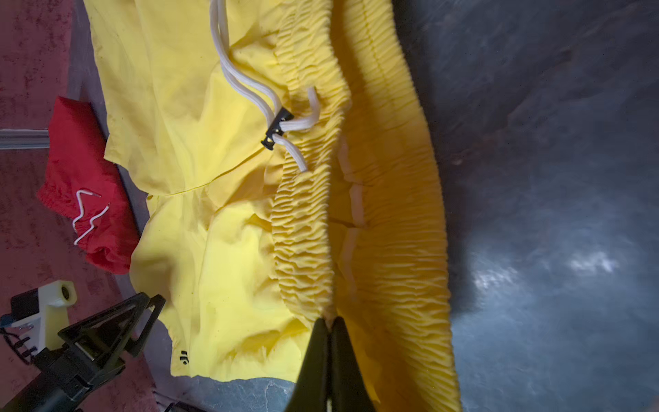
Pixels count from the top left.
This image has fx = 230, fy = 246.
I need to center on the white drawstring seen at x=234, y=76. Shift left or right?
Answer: left
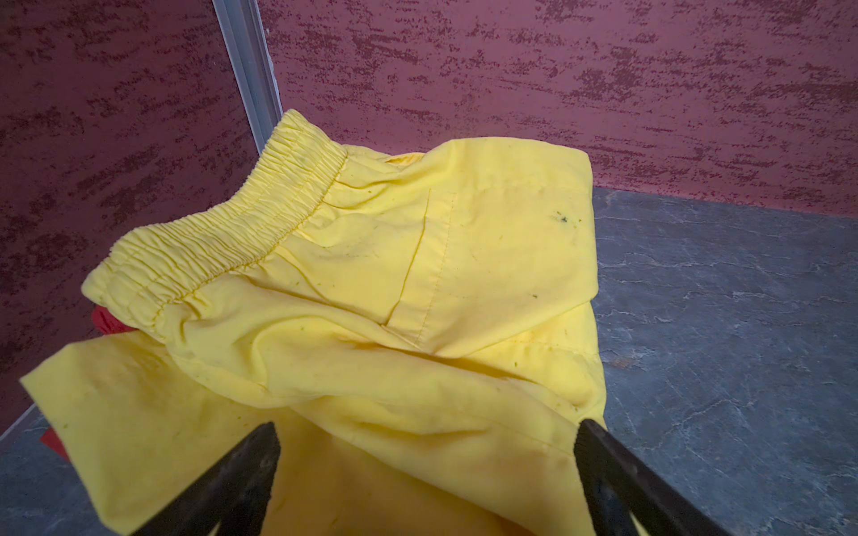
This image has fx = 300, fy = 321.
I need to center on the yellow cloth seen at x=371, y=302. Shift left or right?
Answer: left
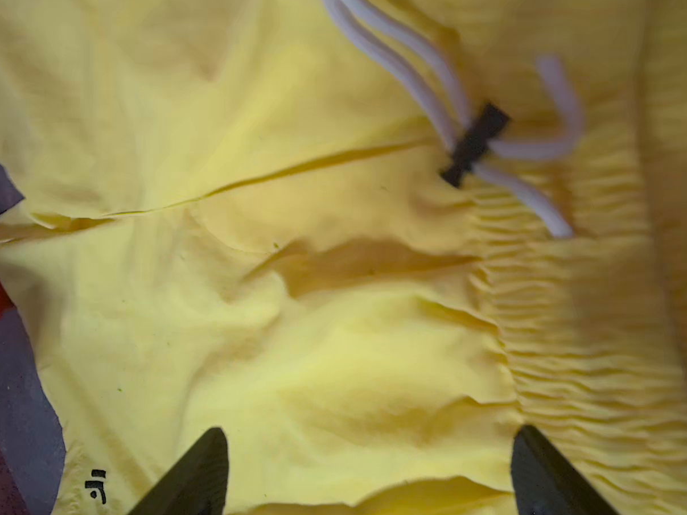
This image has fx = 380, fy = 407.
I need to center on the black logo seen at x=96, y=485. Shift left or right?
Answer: left
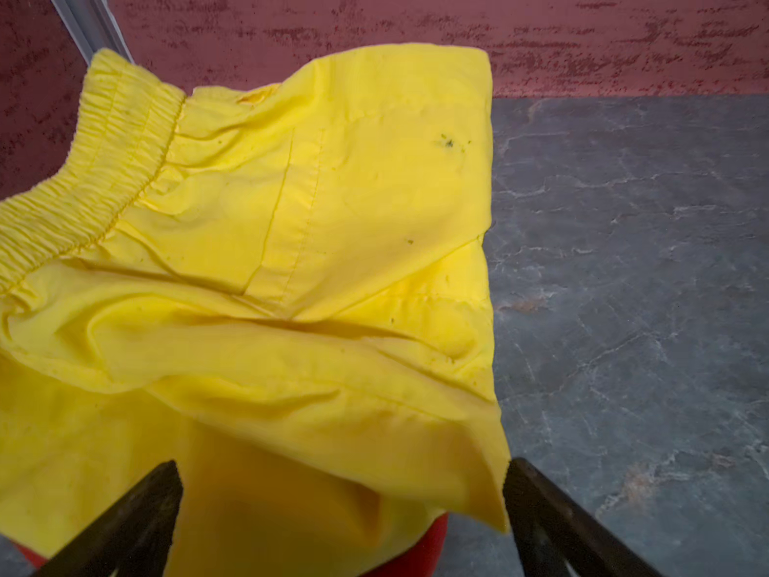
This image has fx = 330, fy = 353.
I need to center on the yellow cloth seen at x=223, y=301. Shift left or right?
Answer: left
